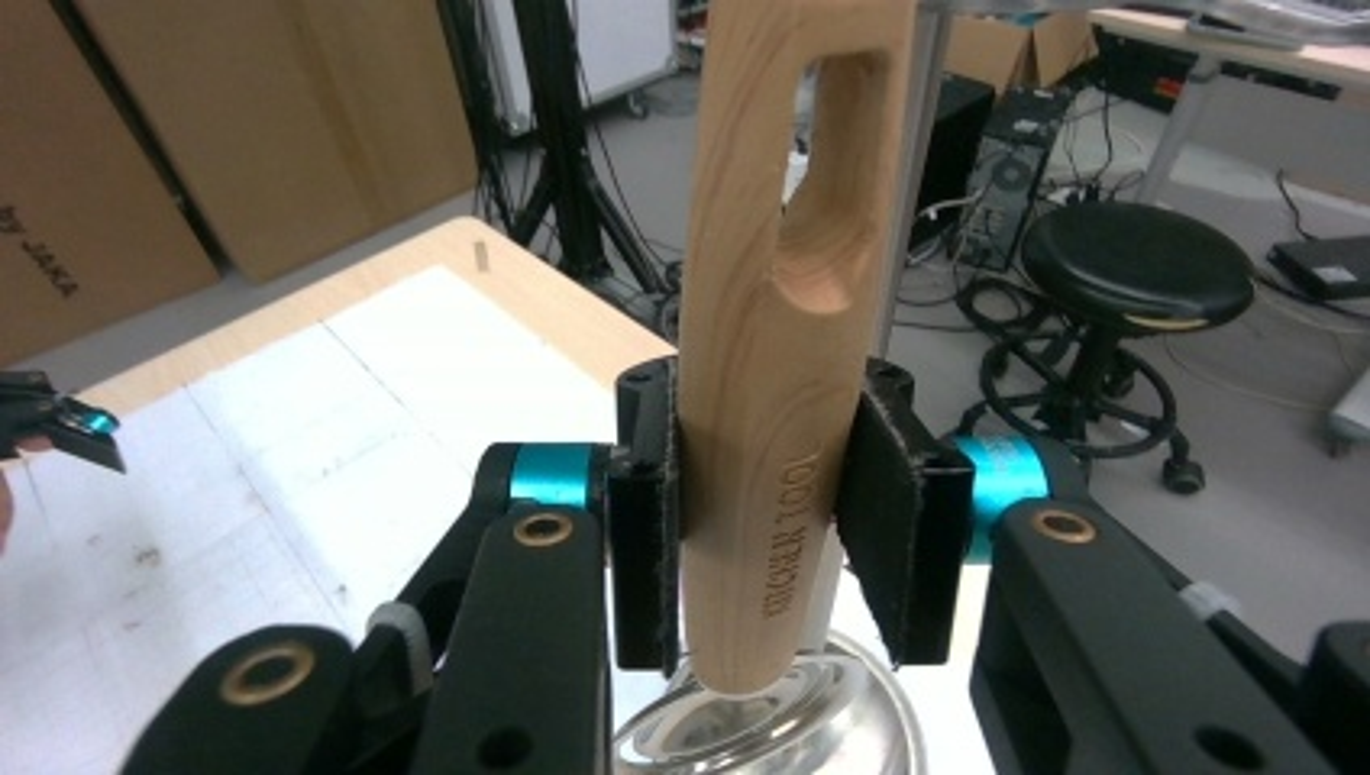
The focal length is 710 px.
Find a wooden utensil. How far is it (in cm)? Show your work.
Location: (783, 308)
Edges: (682, 334), (868, 350)
Size in the image = √((868 − 682)² + (350 − 334)²) = 187 px
Physical size ≈ 2.2 cm
Distance from the camera = focal length × physical size ÷ size in the image = 710 × 2.2 ÷ 187 = 8.4 cm
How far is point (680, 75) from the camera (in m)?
2.802
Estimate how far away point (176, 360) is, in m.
0.668
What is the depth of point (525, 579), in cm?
6.3
